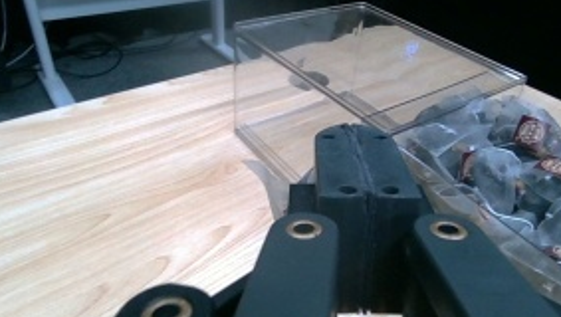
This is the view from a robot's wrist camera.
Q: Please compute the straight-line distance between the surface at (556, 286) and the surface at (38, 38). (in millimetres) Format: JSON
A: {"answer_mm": 1725}
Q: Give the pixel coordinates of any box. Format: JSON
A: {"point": [383, 68]}
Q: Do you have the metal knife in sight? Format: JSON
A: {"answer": false}
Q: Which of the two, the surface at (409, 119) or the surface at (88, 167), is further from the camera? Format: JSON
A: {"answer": "surface at (88, 167)"}
